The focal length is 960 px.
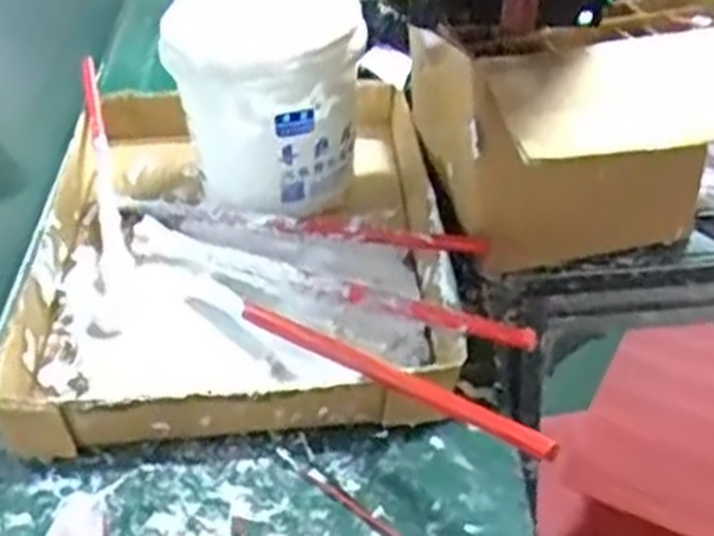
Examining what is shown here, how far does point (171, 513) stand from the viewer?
1.501 ft

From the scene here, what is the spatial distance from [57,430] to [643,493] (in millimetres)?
706

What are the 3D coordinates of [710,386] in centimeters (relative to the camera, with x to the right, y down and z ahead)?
(38.7, 13.0, 104.0)

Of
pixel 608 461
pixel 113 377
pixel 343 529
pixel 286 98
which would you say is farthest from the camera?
pixel 608 461

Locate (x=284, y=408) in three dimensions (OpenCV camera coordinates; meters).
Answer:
(-0.036, 0.071, 0.483)

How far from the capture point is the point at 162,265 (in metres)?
0.603

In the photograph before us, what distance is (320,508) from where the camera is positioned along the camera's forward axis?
1.495ft

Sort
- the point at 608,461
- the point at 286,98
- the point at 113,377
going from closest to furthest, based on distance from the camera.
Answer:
the point at 113,377 < the point at 286,98 < the point at 608,461

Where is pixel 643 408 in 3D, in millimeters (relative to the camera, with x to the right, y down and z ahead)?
(317, 156, 1053)

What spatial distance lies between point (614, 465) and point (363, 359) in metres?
0.624

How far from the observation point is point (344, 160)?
2.159 ft

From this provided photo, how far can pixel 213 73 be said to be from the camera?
58.0 centimetres

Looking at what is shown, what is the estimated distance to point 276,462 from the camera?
1.565ft

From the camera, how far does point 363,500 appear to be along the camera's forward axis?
1.500 ft

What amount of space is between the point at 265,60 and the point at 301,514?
0.271 meters

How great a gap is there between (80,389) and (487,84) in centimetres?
27.4

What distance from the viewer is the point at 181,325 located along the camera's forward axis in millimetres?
559

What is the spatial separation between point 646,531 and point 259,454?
64.6cm

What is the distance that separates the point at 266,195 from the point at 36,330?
0.170 m

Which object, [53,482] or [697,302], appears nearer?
[53,482]

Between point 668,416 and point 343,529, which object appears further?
point 668,416

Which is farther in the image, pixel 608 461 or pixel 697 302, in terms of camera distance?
pixel 608 461

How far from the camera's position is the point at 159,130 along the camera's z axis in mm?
761
